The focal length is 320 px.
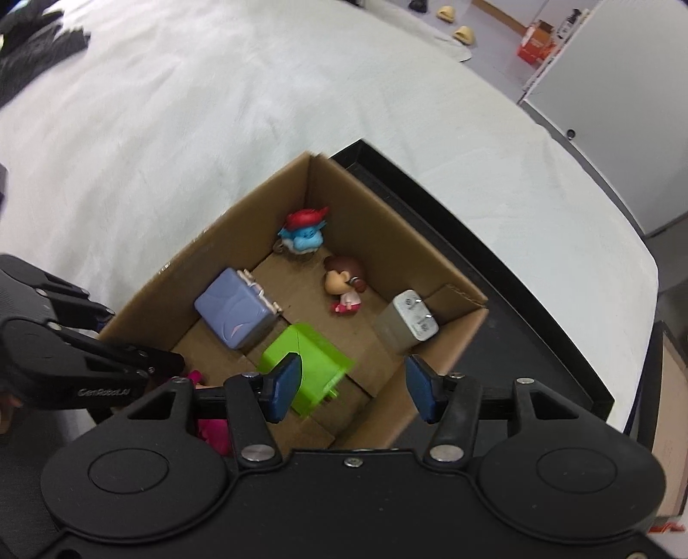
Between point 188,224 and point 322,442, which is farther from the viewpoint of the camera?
point 188,224

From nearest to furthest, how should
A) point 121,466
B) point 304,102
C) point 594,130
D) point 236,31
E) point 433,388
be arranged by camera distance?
1. point 121,466
2. point 433,388
3. point 304,102
4. point 236,31
5. point 594,130

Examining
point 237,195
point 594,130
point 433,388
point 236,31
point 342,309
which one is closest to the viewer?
point 433,388

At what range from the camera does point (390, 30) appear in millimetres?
447

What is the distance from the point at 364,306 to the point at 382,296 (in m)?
0.018

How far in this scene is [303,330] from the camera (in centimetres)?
22.1

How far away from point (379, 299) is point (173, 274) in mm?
165

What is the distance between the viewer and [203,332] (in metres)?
0.232

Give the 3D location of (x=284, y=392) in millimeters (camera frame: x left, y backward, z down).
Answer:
(25, -107, 38)

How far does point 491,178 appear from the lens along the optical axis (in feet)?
1.231

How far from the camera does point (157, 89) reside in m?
0.312

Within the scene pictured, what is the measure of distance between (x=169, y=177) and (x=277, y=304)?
179mm

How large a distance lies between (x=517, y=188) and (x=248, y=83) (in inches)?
15.17

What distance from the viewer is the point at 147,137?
0.284m

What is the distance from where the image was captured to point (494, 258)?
0.956ft

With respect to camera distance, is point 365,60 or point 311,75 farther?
point 365,60

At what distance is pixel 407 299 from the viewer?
23.1cm

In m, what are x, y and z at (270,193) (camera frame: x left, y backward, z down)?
(0.055, -0.199, -0.061)

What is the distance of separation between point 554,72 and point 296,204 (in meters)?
1.444

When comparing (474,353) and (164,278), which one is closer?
(164,278)

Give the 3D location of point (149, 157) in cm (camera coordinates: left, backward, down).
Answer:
(22.3, -27.7, -14.1)

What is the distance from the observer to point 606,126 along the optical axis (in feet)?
3.098

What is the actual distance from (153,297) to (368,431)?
0.512ft
